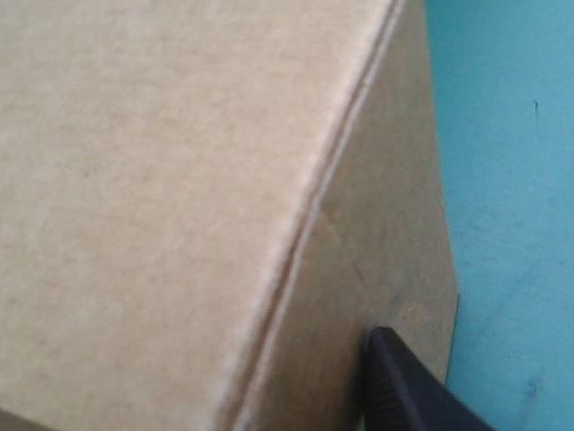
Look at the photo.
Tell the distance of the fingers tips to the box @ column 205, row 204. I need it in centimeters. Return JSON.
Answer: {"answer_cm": 6.0}
